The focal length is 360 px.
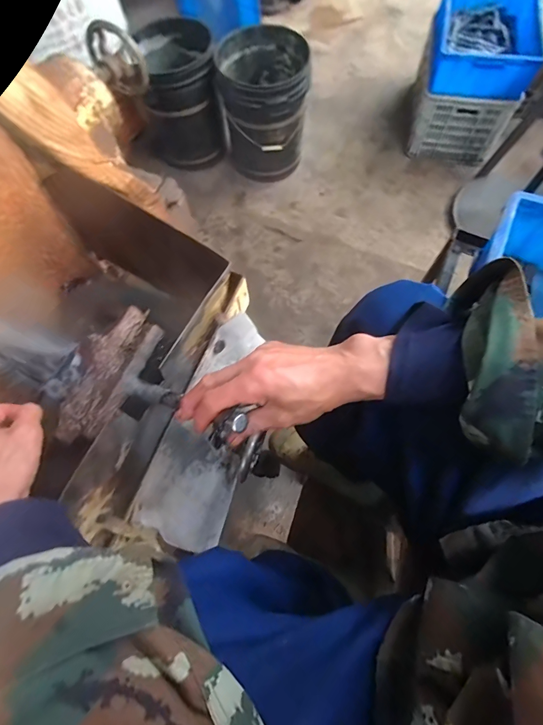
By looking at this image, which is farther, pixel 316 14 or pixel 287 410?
pixel 316 14

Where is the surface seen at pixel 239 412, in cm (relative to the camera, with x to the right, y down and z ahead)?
(-2.8, 4.4, 32.0)

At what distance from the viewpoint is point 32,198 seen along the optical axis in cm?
51.1

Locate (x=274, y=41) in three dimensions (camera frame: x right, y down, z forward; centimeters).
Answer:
(1.2, -130.3, 145.6)

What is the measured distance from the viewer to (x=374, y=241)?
1.527m

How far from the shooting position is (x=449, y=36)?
1.541 meters

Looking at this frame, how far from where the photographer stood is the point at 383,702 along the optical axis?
282 millimetres

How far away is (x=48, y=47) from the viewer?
1.308 metres

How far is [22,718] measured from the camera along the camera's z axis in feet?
0.646

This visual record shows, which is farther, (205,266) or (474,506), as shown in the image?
(205,266)

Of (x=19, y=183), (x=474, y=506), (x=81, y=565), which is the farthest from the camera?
(x=19, y=183)

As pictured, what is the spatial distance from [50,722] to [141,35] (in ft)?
6.756

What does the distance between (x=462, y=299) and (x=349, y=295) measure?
1200 millimetres

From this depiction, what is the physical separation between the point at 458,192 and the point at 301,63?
858mm

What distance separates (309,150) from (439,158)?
622 mm

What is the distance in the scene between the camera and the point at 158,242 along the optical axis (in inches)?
19.24

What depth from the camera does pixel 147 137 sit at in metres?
1.667

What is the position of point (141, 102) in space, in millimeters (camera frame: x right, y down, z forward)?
(-552, -1103, 1525)

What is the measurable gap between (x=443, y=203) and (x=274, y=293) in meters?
0.902

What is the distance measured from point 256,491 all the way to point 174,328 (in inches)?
28.22

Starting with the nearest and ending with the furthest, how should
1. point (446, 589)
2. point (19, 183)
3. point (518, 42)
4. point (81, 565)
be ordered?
point (81, 565) < point (446, 589) < point (19, 183) < point (518, 42)

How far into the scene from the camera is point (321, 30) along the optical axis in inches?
81.90

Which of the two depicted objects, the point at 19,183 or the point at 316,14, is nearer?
the point at 19,183
